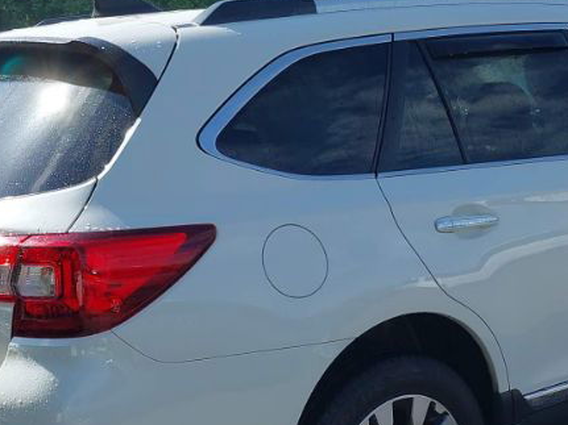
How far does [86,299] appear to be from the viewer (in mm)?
2721

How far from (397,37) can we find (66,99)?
111cm

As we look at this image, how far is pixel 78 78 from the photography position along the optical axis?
3174mm

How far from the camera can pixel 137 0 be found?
3.98 meters

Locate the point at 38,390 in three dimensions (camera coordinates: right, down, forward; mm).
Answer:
(-621, 454, 2718)

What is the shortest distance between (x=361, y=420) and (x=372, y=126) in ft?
3.06

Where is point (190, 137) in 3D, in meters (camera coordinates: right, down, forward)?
(-0.26, -0.21, 3.00)

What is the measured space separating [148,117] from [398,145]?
86cm

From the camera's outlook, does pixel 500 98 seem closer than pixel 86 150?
No

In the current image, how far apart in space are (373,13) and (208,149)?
89 cm

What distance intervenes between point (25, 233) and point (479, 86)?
1.70 m

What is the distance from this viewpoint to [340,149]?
3294 mm

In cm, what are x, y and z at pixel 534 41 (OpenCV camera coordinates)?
(93, -63, 395)

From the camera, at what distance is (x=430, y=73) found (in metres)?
3.60

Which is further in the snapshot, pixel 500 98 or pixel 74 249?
pixel 500 98

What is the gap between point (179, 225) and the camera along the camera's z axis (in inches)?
112

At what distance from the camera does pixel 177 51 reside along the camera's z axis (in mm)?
3121

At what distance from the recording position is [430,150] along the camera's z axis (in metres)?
3.48

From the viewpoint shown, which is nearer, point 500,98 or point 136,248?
point 136,248

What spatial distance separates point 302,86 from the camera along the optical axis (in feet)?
10.8

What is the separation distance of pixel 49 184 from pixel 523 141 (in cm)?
169
